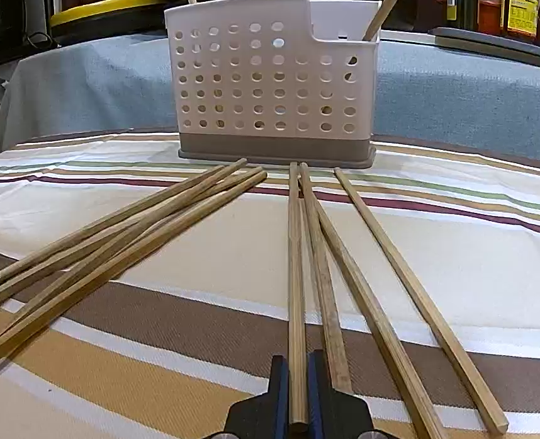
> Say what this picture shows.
My gripper is positioned at one of several wooden sticks lying on a striped tablecloth, with a white perforated container behind them.
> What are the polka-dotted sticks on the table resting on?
The sticks are plain wood, not polka-dotted; they're on a striped tablecloth.
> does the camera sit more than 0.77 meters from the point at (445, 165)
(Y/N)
N.
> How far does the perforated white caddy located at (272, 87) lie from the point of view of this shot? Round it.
About 0.31 meters.
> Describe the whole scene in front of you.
Several plain wooden sticks lie on a tablecloth with stripes in brown, tan, white, green and dark red, some in a group on the left and others nearer the middle and right. Behind them stands a white container with rows of round holes and a brownish base. The dark tips of my gripper are at the bottom, around the end of one stick, and a grey-blue surface runs across the background.
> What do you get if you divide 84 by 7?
Dividing 84 by 7 gives 12.
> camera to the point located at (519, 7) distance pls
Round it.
About 0.47 meters.
